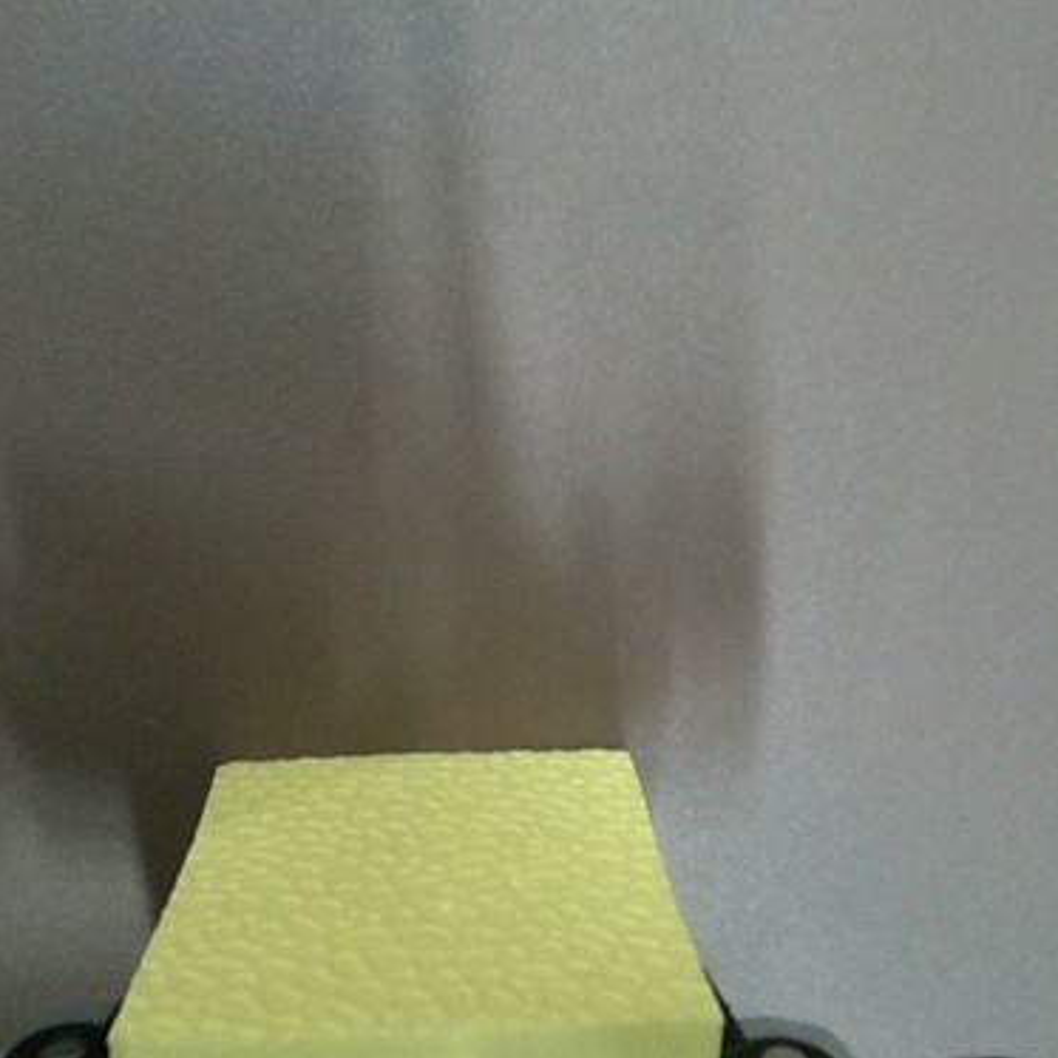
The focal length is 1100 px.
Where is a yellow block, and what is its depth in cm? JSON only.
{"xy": [421, 1016], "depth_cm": 10.8}
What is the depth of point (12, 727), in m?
0.154
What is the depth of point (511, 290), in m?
0.142
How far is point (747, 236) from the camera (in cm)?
14.3
